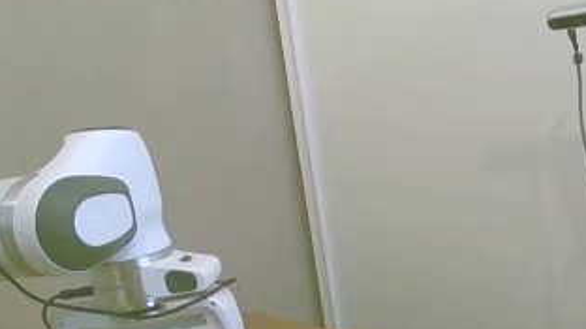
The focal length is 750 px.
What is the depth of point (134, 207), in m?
0.709
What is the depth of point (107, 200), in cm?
67.7
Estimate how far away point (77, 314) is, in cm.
77.4
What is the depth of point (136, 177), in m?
0.730
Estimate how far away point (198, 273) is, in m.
0.747
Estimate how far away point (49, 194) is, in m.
0.642
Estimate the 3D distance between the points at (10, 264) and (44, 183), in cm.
8.3
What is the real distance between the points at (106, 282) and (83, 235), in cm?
9.9
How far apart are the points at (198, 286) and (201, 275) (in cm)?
1.2
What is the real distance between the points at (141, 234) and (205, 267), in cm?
7.2
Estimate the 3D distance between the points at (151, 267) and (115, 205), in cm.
8.5
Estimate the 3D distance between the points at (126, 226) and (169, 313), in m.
0.117
